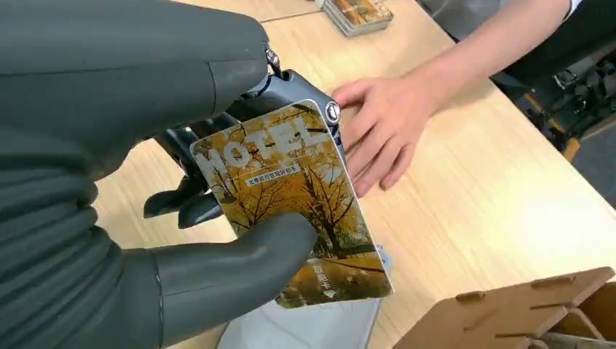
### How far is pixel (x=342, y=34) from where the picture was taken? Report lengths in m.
It's about 0.382 m away.

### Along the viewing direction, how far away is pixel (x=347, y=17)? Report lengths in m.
Maybe 0.369 m.

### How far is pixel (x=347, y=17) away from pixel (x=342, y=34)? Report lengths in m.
0.020 m

